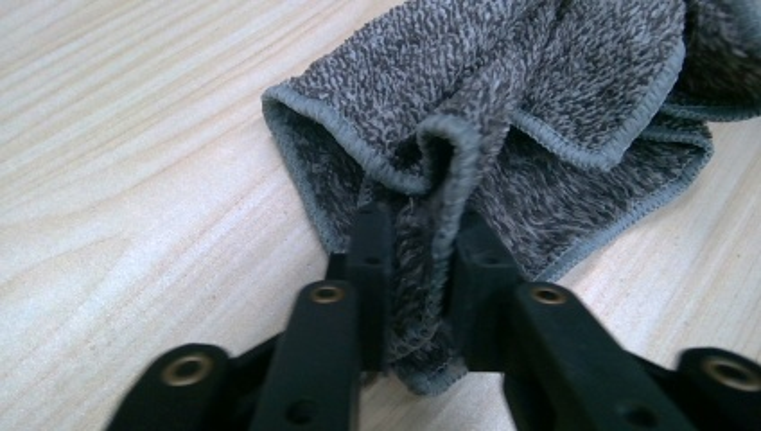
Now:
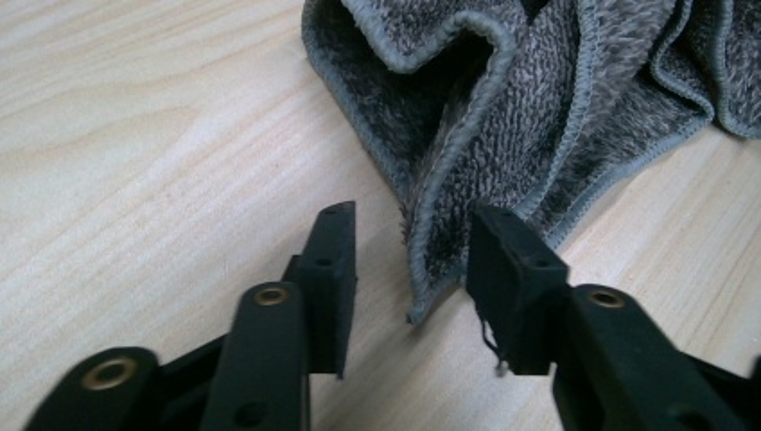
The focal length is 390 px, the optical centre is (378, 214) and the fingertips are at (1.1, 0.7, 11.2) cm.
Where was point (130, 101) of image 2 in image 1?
[55, 237]
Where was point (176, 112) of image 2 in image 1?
[105, 244]
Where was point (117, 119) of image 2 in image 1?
[41, 259]
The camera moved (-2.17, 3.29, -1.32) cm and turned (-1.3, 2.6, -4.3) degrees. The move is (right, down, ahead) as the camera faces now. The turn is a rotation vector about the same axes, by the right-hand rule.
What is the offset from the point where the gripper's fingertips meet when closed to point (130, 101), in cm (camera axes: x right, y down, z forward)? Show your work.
Match in image 1: (55, 237)
Lens distortion: small
With the camera's turn undone = (55, 237) rotated by (1.3, -2.6, 4.3) degrees = (24, 203)
Parallax in x = 24 - 130 = -106 px
Pixels from centre = 24 - 378 = -354 px
Depth = (focal length * move right - pixels from centre * move ahead) / parallax = (390 * (-2.17) - (-354) * (-1.32)) / (-106) = (-846.3 - 467.28) / (-106) = -1313.58 / (-106) = 12.4 cm
Right of the camera = (x - centre x) * depth / focal length = (130 - 378) * 12.4 / 390 = -7.9 cm
Down from the camera = (y - centre y) * depth / focal length = (101 - 214) * 12.4 / 390 = -3.6 cm
Offset = (right, down, depth) - fingertips = (-7.9, -3.6, 12.4) - (1.1, 0.7, 11.2) = (-9.0, -4.3, 1.2) cm
Between the fingers? no
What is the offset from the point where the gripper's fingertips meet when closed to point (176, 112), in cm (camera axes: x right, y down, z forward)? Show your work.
Match in image 1: (105, 244)
Lens distortion: small
With the camera's turn undone = (105, 244) rotated by (1.3, -2.6, 4.3) degrees = (77, 214)
Parallax in y = 214 - 112 = 102 px
Pixels from centre = 214 - 214 = 0 px
Depth = (focal length * move down - pixels from centre * move ahead) / parallax = (390 * 3.29 - 0 * (-1.32)) / 102 = (1283.1 - 0) / 102 = 1283.1 / 102 = 12.6 cm
Right of the camera = (x - centre x) * depth / focal length = (176 - 378) * 12.6 / 390 = -6.5 cm
Down from the camera = (y - centre y) * depth / focal length = (112 - 214) * 12.6 / 390 = -3.3 cm
Offset = (right, down, depth) - fingertips = (-6.5, -3.3, 12.6) - (1.1, 0.7, 11.2) = (-7.6, -4.0, 1.4) cm
Between the fingers? no
